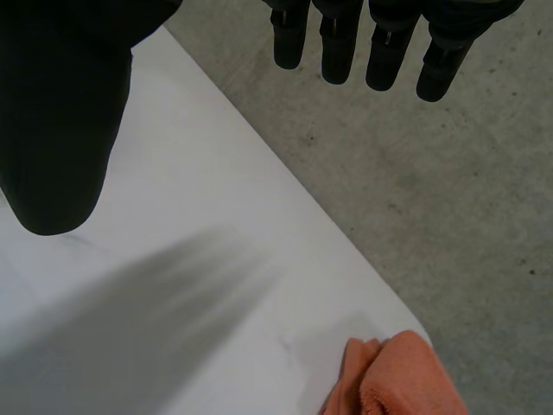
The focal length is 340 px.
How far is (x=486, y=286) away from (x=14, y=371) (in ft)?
2.21

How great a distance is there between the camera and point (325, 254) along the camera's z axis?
1.763 ft

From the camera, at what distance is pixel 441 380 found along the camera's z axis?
0.38 m

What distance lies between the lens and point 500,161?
0.56 metres

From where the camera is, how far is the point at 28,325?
7.26 inches

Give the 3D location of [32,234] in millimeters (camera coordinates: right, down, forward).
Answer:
(-156, 19, 218)

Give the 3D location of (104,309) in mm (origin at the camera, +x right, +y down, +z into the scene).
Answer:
(-110, 68, 221)

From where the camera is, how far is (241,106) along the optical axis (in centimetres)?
71.7

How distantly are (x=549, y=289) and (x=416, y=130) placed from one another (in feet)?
1.14

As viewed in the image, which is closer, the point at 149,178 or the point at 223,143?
the point at 149,178

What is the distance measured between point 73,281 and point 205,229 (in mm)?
148

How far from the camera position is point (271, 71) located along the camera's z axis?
679mm

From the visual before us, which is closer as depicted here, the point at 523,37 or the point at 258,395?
the point at 258,395

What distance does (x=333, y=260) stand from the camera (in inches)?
21.45

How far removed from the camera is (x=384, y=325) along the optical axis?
1.699 ft

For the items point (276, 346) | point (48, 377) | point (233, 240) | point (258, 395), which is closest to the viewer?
point (48, 377)

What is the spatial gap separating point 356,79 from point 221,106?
259mm

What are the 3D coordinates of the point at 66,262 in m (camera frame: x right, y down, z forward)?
(-0.137, 0.038, 0.223)

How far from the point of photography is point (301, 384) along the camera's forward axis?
303 millimetres

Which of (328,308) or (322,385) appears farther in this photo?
(328,308)

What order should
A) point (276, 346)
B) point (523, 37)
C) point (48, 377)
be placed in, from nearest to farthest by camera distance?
point (48, 377), point (276, 346), point (523, 37)

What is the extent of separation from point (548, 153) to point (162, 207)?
0.59 m

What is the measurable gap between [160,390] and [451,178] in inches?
22.20
